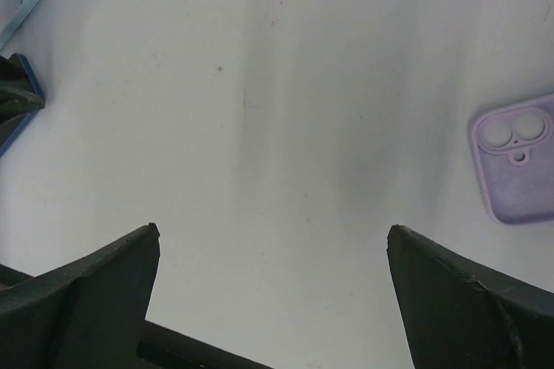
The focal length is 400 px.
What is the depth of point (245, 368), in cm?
35.2
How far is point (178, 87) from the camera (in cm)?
34.8
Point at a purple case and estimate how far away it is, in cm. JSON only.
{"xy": [536, 171], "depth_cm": 24.2}
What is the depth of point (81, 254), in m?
0.42
